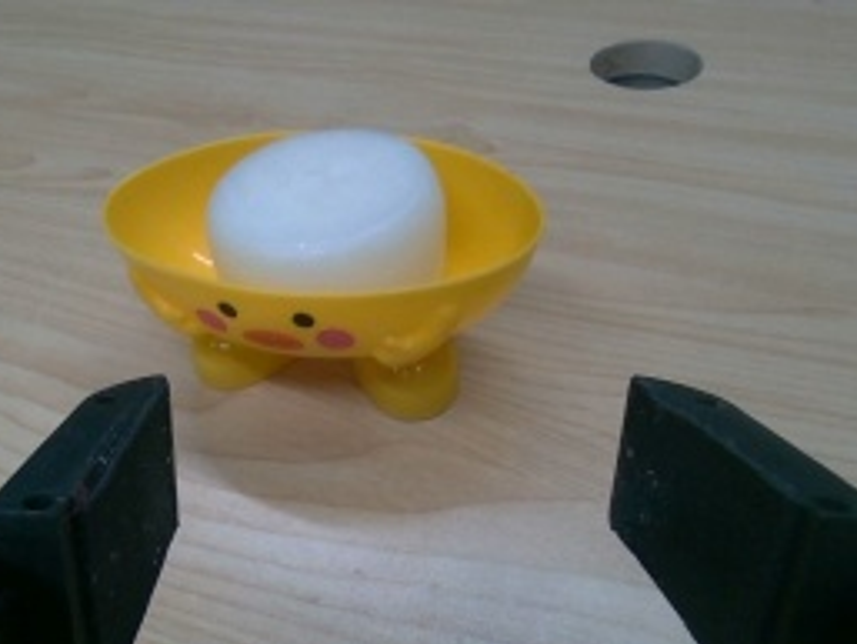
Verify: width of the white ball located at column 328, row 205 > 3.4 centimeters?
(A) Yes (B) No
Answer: (A) Yes
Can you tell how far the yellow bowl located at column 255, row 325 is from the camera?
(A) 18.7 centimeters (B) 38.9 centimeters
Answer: (A) 18.7 centimeters
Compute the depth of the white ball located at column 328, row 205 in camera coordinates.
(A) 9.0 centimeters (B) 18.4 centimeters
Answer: (B) 18.4 centimeters
